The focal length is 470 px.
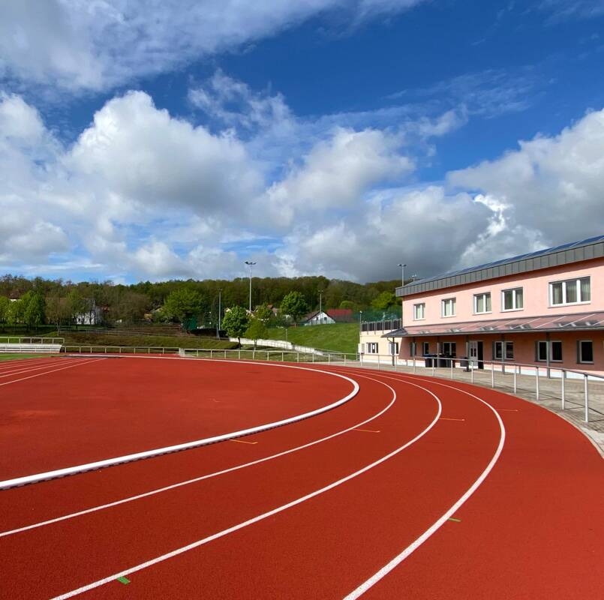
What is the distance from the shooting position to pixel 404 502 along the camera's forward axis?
251 inches

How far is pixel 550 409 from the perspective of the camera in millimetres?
14586

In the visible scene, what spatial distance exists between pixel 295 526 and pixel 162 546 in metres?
1.51

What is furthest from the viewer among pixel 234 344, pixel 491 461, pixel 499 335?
pixel 234 344

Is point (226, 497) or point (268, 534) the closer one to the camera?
point (268, 534)

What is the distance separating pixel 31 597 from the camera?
3959mm

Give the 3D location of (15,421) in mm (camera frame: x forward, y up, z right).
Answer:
(12359, -3206, -7584)

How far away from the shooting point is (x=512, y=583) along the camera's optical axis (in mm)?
4367

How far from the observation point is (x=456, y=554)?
492 centimetres

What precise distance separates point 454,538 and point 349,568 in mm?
1499

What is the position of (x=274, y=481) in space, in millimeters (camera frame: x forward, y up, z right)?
(7230, -2817, -418)

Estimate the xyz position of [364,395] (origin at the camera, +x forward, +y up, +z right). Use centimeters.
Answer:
(1817, -372, 242)

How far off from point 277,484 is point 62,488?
316 cm

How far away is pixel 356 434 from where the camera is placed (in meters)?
10.9

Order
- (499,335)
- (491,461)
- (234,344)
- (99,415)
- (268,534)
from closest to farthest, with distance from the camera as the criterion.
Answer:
(268,534) → (491,461) → (99,415) → (499,335) → (234,344)

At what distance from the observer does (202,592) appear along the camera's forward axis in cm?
407

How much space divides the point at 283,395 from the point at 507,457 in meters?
10.5

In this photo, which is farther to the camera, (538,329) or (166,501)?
(538,329)

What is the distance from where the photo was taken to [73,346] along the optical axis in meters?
56.2

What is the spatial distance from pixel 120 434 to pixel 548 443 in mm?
9551

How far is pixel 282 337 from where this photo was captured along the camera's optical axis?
77.9 metres

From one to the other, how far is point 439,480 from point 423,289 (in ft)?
103

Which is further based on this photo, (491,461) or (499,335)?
(499,335)
